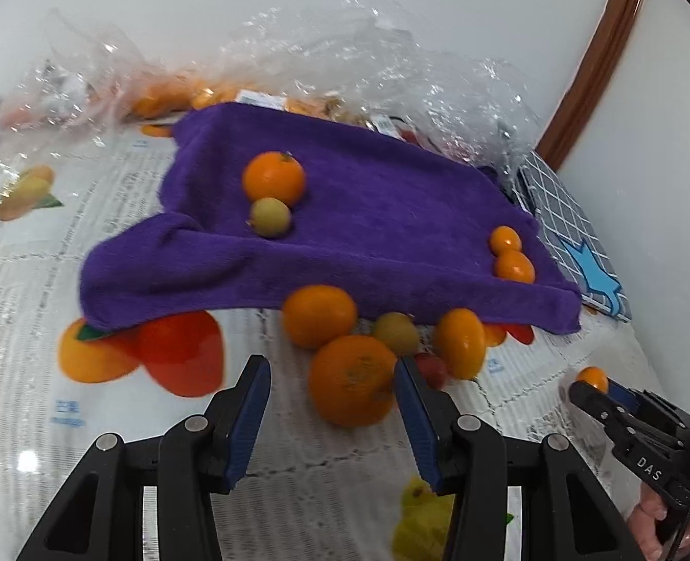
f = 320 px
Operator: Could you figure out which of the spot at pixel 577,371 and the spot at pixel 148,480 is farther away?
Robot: The spot at pixel 577,371.
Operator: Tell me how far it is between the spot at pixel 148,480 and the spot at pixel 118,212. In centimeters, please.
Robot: 17.5 centimetres.
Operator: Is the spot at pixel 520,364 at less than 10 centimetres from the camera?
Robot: No.
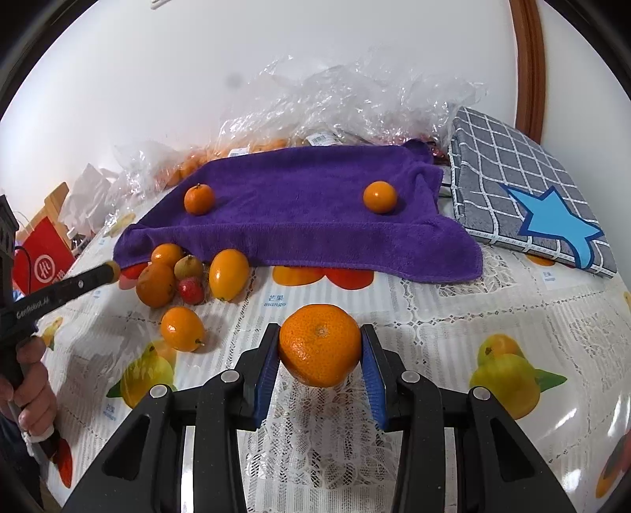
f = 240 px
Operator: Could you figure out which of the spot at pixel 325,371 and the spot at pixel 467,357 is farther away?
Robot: The spot at pixel 467,357.
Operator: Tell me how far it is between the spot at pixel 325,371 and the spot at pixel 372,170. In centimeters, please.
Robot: 28.5 centimetres.
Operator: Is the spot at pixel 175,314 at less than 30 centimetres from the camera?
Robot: Yes.
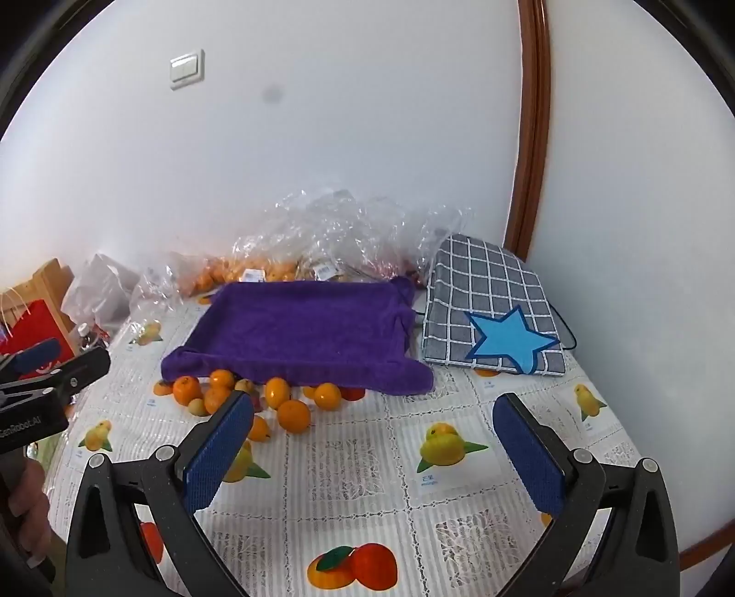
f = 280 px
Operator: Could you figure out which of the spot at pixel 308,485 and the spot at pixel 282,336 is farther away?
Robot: The spot at pixel 282,336.
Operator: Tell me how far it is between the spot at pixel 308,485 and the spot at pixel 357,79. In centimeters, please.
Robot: 70.5 centimetres.
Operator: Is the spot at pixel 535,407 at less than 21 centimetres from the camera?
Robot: No.
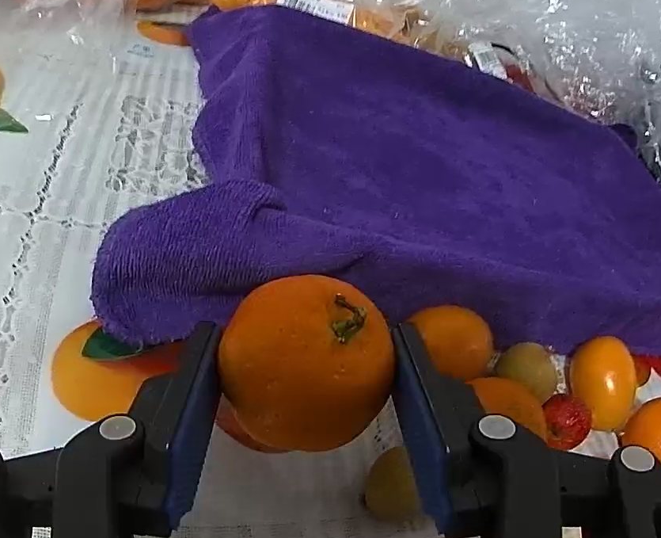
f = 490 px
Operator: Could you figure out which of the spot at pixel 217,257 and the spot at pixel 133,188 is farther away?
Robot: The spot at pixel 133,188.
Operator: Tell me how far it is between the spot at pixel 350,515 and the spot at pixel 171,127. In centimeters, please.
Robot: 18.7 centimetres.
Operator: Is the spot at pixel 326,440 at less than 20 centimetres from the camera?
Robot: Yes.
